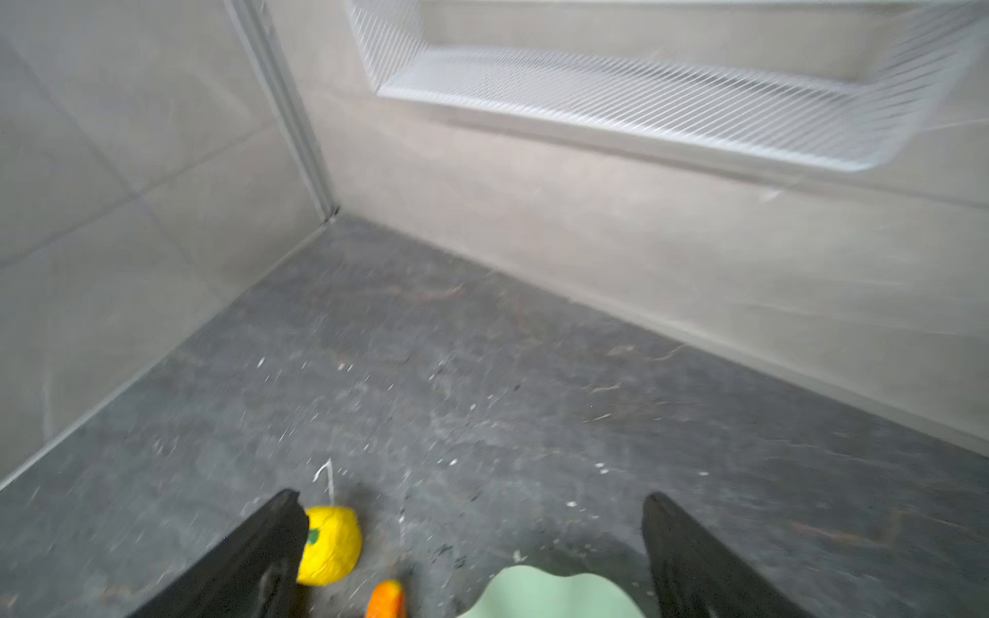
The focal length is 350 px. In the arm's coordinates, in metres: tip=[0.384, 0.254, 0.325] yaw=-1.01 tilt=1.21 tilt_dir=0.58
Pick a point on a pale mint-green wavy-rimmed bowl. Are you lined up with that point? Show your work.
Pale mint-green wavy-rimmed bowl: pixel (523, 593)
Where the gripper would land if lowered straight down: (493, 601)
Error right in the picture ≈ 0.026 m
Error up in the picture ≈ 0.005 m
Picture right, in the arm's axes = (cos(yaw), sin(yaw)) = (cos(-1.01), sin(-1.01)) = (0.532, -0.847)
Picture up, in the arm's axes = (-sin(yaw), cos(yaw)) = (0.847, 0.532)
Move = error right · picture right + error up · picture up = 0.026 · (0.532, -0.847) + 0.005 · (0.847, 0.532) = (0.018, -0.019) m
Goal = tip + move = (0.384, 0.254) + (0.018, -0.019) = (0.402, 0.235) m
Distance to move = √(0.018² + (-0.019)²) = 0.026 m
Lined up (within 0.02 m)? 0.026 ≥ 0.02, so no
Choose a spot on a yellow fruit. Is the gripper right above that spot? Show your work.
Yellow fruit: pixel (331, 552)
Where the gripper would land if lowered straight down: (493, 601)
Error right in the picture ≈ -0.149 m
Error up in the picture ≈ 0.037 m
Picture right, in the arm's axes = (cos(yaw), sin(yaw)) = (cos(-1.01), sin(-1.01)) = (0.532, -0.847)
Picture up, in the arm's axes = (-sin(yaw), cos(yaw)) = (0.847, 0.532)
Move = error right · picture right + error up · picture up = -0.149 · (0.532, -0.847) + 0.037 · (0.847, 0.532) = (-0.048, 0.146) m
Goal = tip + move = (0.384, 0.254) + (-0.048, 0.146) = (0.336, 0.400) m
Distance to move = √((-0.048)² + 0.146²) = 0.154 m
Lined up (within 0.02 m)? 0.154 ≥ 0.02, so no
